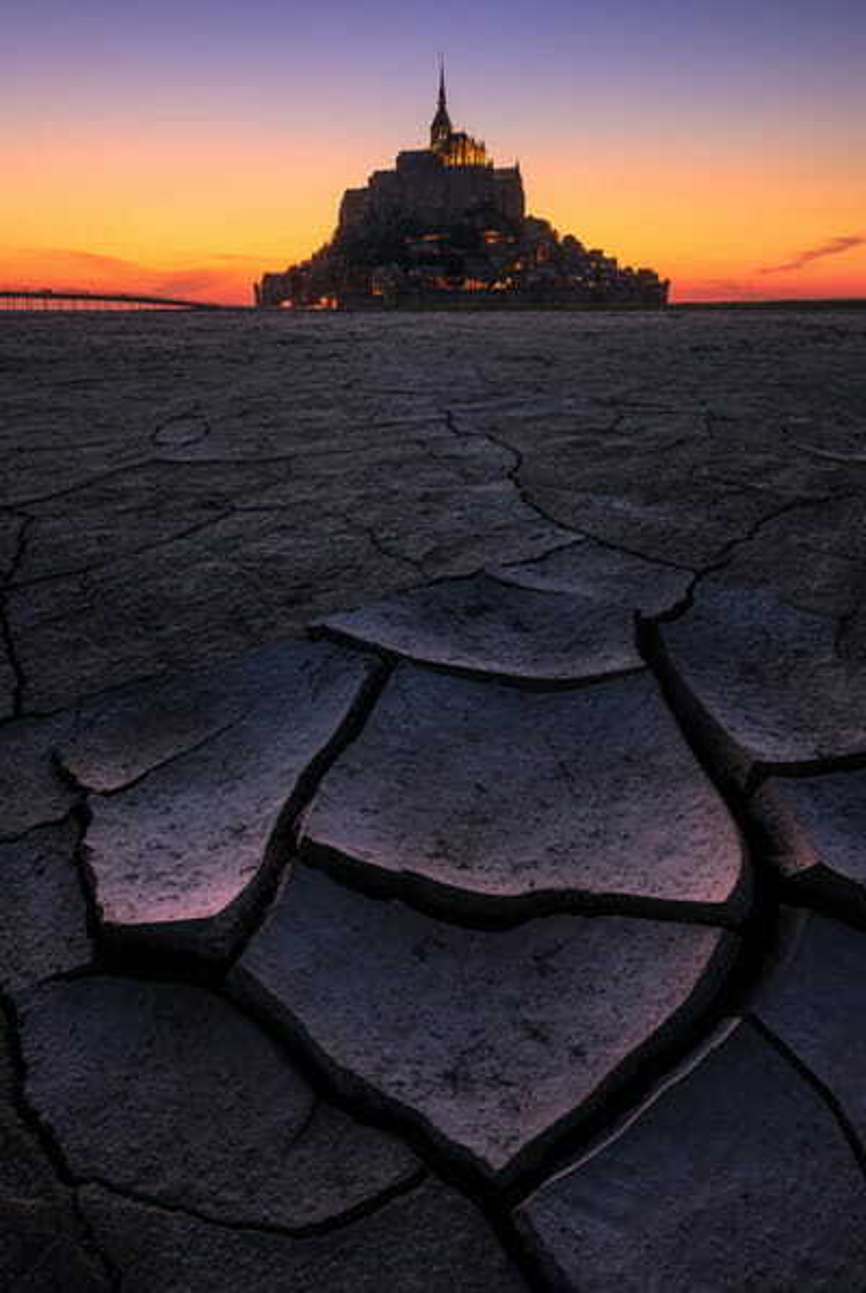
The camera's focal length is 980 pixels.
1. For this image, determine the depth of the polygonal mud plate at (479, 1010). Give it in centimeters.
61 cm
